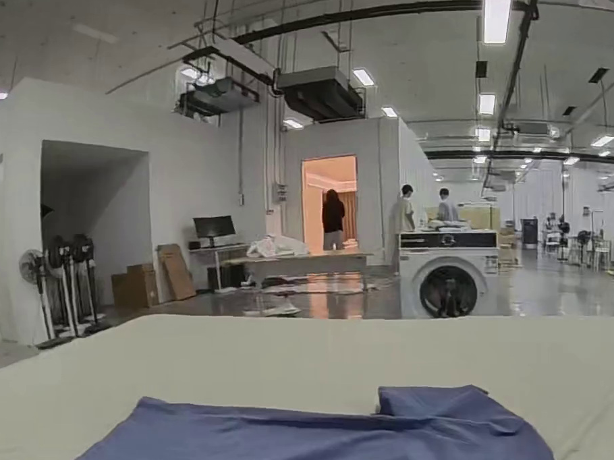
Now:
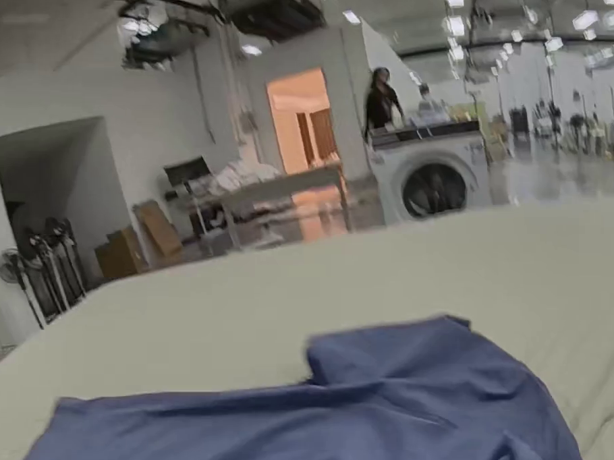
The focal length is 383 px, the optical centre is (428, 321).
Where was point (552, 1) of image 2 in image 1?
[575, 120]
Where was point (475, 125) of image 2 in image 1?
[492, 238]
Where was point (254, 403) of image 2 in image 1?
[339, 422]
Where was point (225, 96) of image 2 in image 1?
[261, 163]
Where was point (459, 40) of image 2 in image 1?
[483, 147]
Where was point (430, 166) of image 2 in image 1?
[447, 269]
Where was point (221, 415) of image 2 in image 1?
[312, 428]
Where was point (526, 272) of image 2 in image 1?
[526, 366]
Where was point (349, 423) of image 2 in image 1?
[408, 440]
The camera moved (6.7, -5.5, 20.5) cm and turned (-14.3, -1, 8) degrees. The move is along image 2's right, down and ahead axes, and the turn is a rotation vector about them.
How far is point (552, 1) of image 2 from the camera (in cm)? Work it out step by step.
Same point in image 1: (575, 120)
Lens distortion: too large to triangulate
Estimated depth ~ 596.5 cm
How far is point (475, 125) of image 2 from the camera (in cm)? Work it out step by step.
Same point in image 1: (492, 238)
Lens distortion: too large to triangulate
Estimated depth ~ 179.5 cm
